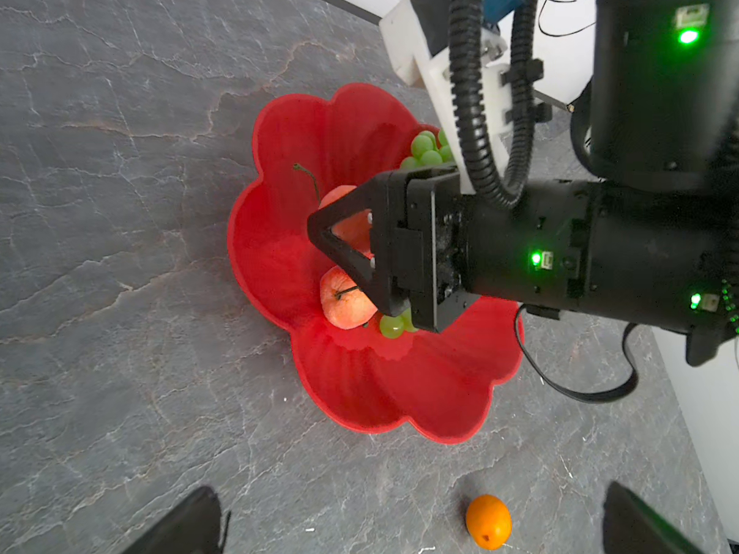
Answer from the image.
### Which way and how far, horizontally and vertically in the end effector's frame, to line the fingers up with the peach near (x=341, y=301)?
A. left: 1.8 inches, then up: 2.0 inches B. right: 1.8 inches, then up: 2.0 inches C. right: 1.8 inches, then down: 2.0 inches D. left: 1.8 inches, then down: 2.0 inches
D

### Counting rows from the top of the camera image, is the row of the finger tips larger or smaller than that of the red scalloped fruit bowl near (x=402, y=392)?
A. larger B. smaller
A

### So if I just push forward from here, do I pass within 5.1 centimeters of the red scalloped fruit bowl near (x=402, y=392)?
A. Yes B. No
B

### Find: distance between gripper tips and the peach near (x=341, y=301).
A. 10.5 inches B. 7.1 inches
B

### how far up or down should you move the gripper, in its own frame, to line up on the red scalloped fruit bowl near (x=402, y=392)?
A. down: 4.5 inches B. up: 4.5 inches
A

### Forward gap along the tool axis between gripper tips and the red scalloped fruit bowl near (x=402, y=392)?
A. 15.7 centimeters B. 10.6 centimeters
A

